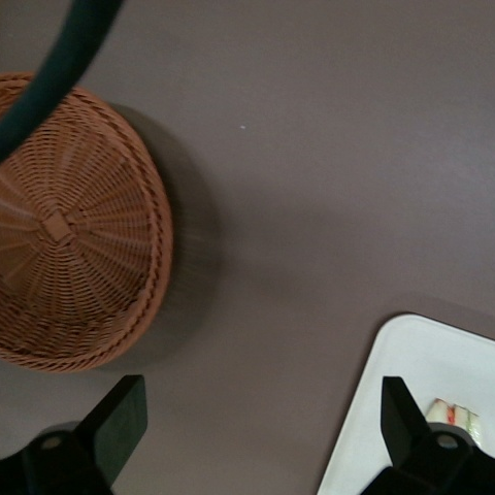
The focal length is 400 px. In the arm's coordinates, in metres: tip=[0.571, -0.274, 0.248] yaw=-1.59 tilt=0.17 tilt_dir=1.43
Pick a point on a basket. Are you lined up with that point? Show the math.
Basket: pixel (68, 226)
Where the gripper would land: (324, 269)
Gap right in the picture: about -0.267 m
Gap up in the picture: about 0.045 m
Picture right, in the arm's axes = (cos(yaw), sin(yaw)) = (cos(-1.59), sin(-1.59)) = (-0.019, -1.000)
Picture up, in the arm's axes = (-sin(yaw), cos(yaw)) = (1.000, -0.019)
Move = gap right * picture right + gap up * picture up = -0.267 * (-0.019, -1.000) + 0.045 * (1.000, -0.019) = (0.050, 0.266) m
Goal = tip + move = (0.571, -0.274) + (0.050, 0.266) = (0.621, -0.008) m
Length of the move = sqrt(0.050^2 + 0.266^2) = 0.271 m
Lined up (within 0.02 m)? 0.271 >= 0.02, so no
